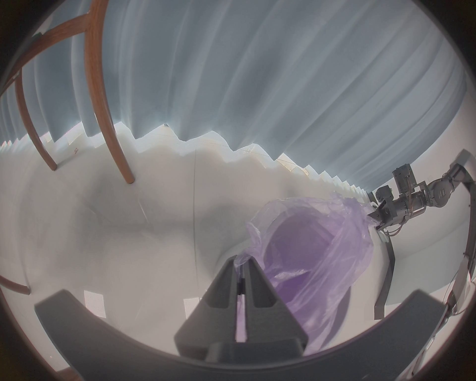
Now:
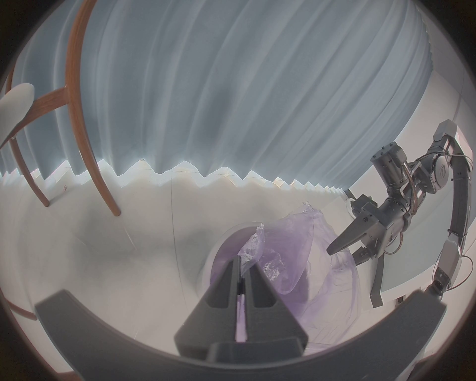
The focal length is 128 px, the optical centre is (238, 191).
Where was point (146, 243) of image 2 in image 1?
[161, 218]
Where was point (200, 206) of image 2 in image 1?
[225, 183]
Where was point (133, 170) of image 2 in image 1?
[154, 135]
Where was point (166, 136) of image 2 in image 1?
[198, 95]
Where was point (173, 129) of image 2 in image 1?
[208, 89]
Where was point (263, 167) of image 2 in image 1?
[296, 151]
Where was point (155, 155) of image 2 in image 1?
[181, 119]
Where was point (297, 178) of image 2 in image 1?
[327, 170]
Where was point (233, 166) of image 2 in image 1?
[265, 144]
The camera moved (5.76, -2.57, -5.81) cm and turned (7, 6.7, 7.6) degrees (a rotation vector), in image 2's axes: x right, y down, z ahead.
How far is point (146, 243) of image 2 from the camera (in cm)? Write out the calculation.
Match in image 1: (161, 218)
Lens distortion: too large to triangulate
Estimated depth ≈ 32.8 cm
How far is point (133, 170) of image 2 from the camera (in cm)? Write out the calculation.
Match in image 1: (154, 135)
Lens distortion: too large to triangulate
Estimated depth ≈ 45.4 cm
